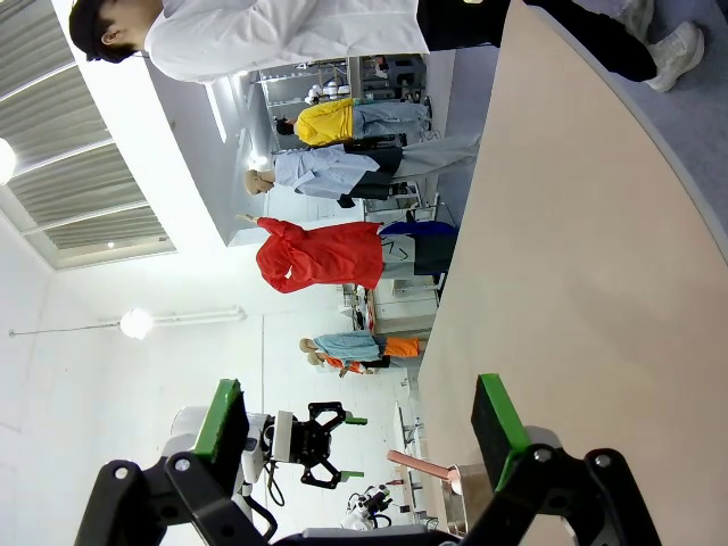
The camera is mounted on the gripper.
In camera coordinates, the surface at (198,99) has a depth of 3.29 meters.
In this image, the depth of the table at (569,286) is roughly 0.33 meters.
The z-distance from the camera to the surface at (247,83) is 4.42 meters.
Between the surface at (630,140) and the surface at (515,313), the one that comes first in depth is the surface at (630,140).
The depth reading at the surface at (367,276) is 2.94 meters.
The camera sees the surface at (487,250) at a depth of 0.54 meters.
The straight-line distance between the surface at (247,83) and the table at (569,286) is 4.97 meters.
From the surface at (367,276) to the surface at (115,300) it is 4.20 meters.
